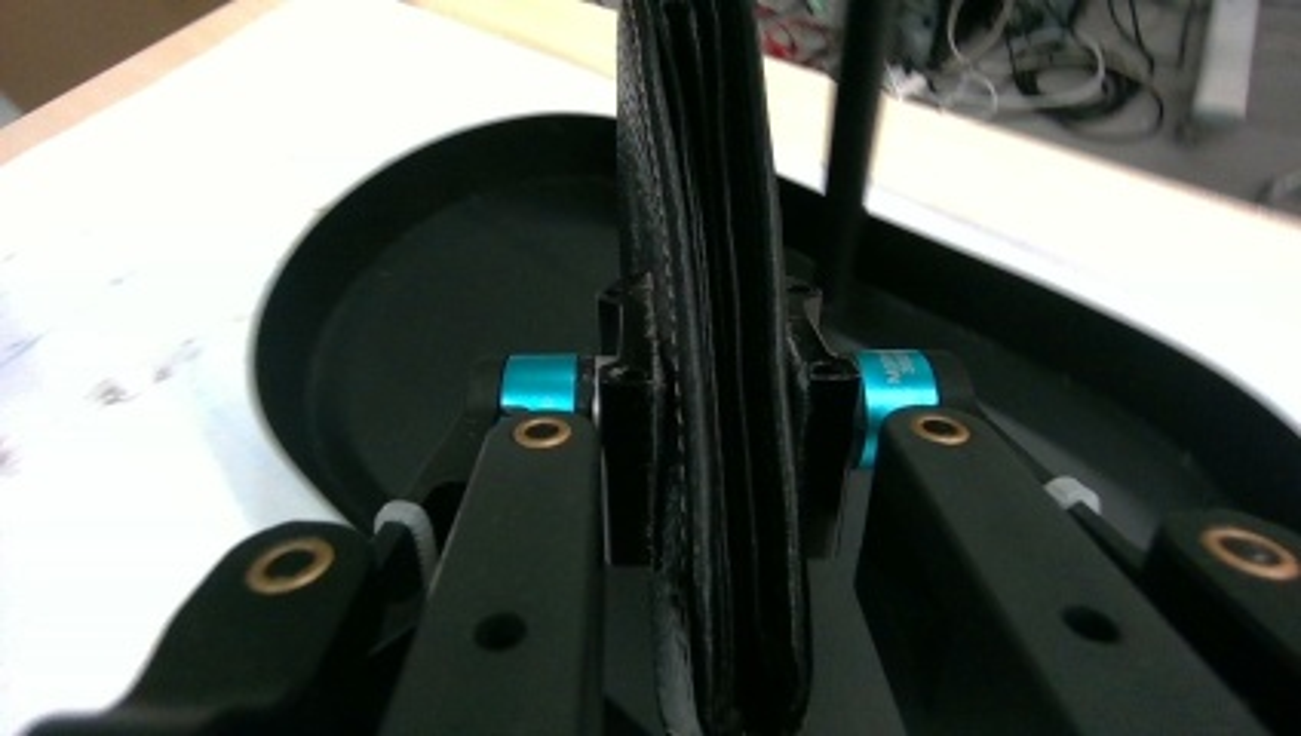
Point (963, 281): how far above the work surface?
2.0 cm
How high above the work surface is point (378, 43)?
0.0 cm
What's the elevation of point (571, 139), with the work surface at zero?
2.0 cm
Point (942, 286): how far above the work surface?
1.6 cm
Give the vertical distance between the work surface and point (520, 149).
1.6 cm
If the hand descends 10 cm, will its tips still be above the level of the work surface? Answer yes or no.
No
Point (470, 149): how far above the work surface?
1.9 cm
